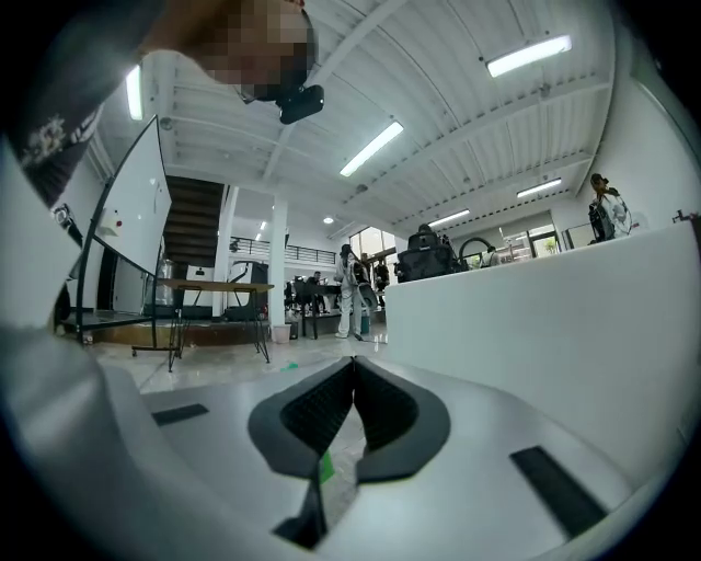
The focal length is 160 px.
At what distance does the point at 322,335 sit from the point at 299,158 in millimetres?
3101

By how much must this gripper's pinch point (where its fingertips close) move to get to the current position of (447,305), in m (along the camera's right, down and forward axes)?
(0.195, 0.002, 0.195)

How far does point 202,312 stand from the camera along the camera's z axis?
231.0 centimetres

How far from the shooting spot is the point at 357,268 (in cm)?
271.9

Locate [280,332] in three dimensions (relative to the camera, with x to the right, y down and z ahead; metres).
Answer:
(-1.074, 0.824, 2.298)

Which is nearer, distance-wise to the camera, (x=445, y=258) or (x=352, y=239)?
(x=445, y=258)

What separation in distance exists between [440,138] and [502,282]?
3.066 metres

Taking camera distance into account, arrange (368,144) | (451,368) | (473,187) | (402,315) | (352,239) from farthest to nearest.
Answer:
(352,239) > (473,187) > (368,144) > (402,315) > (451,368)

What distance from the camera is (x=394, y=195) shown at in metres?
3.567

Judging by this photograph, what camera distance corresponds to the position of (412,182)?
10.225 ft

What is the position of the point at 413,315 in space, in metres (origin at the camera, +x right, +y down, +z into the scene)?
(0.139, 0.086, 0.363)

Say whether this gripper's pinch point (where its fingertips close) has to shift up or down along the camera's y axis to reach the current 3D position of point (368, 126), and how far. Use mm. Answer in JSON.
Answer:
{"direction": "up", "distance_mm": 2230}

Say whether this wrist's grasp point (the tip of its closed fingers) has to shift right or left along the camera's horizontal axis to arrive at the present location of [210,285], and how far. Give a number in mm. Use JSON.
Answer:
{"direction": "left", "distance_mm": 1239}

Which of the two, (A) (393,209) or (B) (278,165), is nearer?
(B) (278,165)

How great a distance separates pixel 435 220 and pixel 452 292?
4703 mm

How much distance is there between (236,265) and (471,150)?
4.684 m

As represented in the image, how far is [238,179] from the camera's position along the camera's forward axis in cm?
229.8

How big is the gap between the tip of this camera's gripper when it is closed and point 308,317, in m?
2.872

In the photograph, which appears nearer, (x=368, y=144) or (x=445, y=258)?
(x=445, y=258)

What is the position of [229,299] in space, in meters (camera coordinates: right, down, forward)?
(-2.292, 0.414, 2.658)

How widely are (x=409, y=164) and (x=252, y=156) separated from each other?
2.682 m

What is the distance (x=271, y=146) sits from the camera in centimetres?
204.3

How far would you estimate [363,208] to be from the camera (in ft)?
13.389

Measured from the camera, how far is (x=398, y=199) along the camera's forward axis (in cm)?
373.1

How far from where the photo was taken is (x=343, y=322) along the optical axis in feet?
8.665

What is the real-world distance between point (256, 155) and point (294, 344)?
10.088 ft

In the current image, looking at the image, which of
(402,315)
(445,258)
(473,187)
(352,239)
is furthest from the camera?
(352,239)
